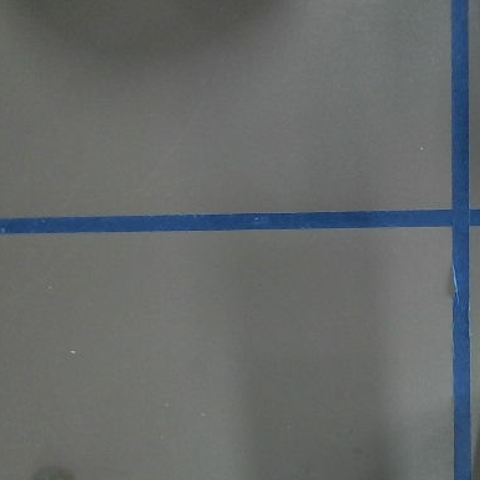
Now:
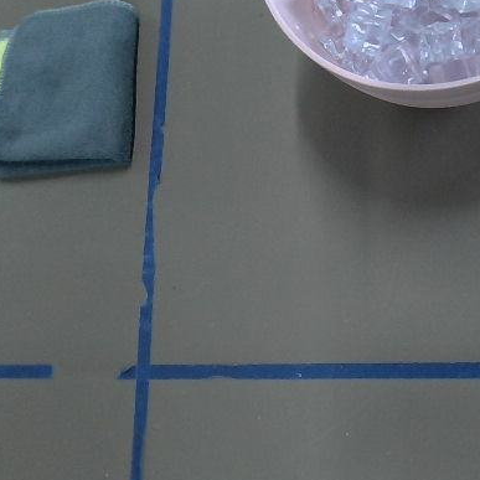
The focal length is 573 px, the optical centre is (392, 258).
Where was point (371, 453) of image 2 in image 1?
[72, 304]
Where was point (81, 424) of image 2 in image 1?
out of view
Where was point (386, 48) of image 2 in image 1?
out of view
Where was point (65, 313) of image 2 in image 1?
out of view
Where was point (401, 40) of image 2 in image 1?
out of view
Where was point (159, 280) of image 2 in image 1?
out of view
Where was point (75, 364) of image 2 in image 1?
out of view
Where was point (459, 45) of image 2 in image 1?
out of view
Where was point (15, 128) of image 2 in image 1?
out of view
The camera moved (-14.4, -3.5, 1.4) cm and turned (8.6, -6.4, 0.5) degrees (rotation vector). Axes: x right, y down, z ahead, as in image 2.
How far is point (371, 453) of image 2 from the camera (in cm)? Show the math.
Match in image 1: (72, 304)
Lens distortion: small
Corrected for the turn = (72, 304) rotated by (-8.6, 6.4, -0.5) degrees = (146, 390)
Disparity in x = 146 - 371 = -225 px
Pixels from centre = 146 - 392 = -246 px
Depth = (focal length * move right - pixels from centre * move ahead) / disparity = (573 * (-14.4) - (-246) * 1.4) / (-225) = (-8251.2 - (-344.4)) / (-225) = -7906.8 / (-225) = 35.1 cm
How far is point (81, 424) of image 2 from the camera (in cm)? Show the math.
Match in image 1: out of view, so can't triangulate
Estimated depth ~ 39.4 cm
